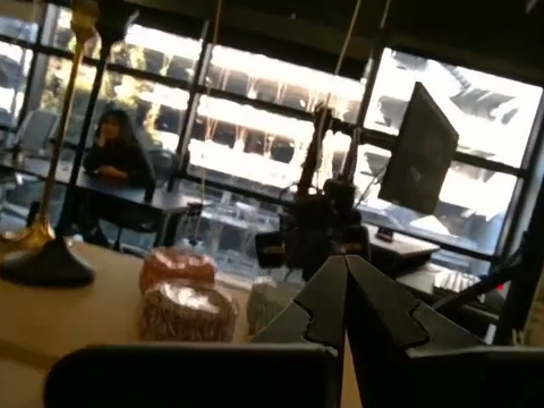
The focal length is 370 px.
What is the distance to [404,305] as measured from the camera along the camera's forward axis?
0.070m

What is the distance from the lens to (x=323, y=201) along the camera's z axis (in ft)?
1.902

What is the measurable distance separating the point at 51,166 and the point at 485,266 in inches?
148.28

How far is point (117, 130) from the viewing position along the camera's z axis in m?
2.806

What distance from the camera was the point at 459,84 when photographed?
327.0 cm

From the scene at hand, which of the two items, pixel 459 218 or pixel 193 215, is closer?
pixel 193 215

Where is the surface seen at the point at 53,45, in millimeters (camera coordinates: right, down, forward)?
(-2070, -1509, 3708)

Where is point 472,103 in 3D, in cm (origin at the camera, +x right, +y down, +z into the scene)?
(187.1, -94.0, 325.7)

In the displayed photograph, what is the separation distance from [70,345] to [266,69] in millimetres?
3614

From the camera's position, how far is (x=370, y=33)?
3.327m

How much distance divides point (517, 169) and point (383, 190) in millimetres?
2913

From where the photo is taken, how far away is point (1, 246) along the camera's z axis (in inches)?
14.28

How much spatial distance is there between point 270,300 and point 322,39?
11.537 feet

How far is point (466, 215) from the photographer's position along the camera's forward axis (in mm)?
3333

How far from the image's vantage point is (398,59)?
3354 mm

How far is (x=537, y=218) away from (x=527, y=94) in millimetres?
3310

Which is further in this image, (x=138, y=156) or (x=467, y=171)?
(x=467, y=171)

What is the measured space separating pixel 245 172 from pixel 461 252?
2242 millimetres

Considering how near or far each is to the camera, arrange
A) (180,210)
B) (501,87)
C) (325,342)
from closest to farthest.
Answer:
(325,342) → (180,210) → (501,87)

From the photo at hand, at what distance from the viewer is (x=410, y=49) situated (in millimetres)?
3271

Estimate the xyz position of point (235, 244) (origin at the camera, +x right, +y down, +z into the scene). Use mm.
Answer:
(-354, 399, 3677)

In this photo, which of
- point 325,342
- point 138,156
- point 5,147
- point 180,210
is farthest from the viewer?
point 138,156

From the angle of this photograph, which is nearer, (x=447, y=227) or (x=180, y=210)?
(x=180, y=210)
